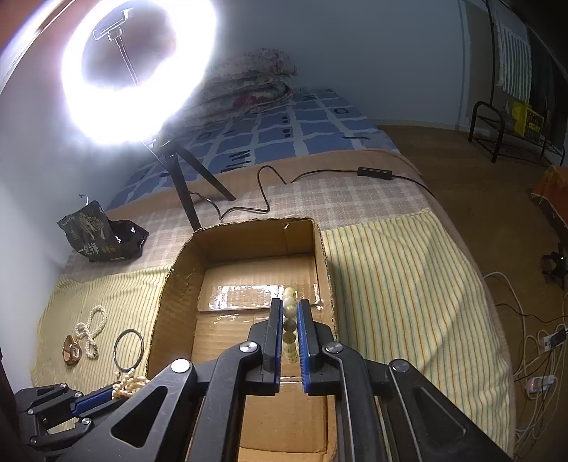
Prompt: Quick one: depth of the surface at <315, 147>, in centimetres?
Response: 53.3 centimetres.

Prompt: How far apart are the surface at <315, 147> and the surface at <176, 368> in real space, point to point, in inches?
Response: 22.6 inches.

